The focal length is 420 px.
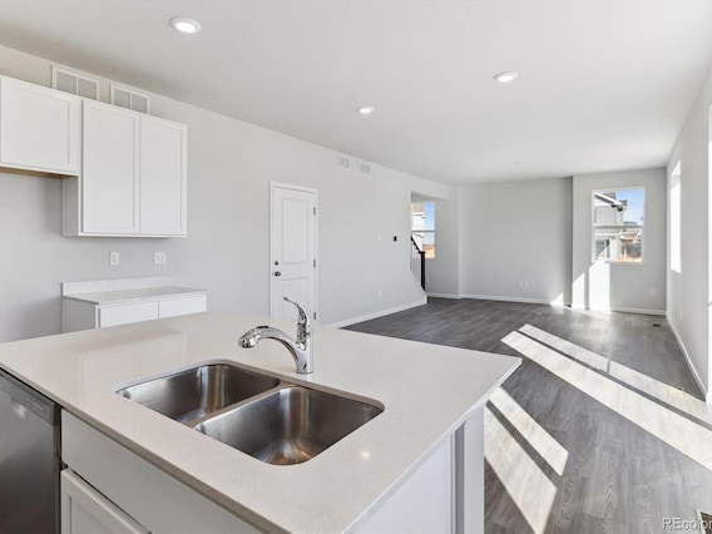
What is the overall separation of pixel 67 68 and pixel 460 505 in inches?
153

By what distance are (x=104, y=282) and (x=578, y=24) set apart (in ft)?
12.9

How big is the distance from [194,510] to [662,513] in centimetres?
225

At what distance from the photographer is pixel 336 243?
6072 millimetres

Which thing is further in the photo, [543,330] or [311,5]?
[543,330]

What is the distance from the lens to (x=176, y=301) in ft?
10.8

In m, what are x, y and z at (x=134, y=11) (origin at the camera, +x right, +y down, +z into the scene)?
(-1.33, -1.53, 2.46)

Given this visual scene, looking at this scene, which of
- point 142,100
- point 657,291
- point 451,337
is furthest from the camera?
point 657,291

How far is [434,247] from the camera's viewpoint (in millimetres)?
9982

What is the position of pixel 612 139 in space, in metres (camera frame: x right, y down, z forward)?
(3.33, -1.65, 5.54)

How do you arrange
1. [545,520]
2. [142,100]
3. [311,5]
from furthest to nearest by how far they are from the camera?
1. [142,100]
2. [311,5]
3. [545,520]

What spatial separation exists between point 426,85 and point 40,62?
3021 millimetres

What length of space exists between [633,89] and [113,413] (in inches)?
182

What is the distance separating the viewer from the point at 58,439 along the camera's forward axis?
1.15 meters

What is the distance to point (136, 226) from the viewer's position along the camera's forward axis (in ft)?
10.9

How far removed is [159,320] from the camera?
214 centimetres

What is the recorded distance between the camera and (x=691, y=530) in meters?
1.90

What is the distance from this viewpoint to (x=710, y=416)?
312cm

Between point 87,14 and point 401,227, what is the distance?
19.3 ft

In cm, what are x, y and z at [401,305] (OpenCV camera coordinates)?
(85, 72, 787)

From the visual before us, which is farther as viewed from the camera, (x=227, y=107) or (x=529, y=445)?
(x=227, y=107)

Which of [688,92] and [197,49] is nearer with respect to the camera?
[197,49]

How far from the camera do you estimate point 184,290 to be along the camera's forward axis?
3.55 metres
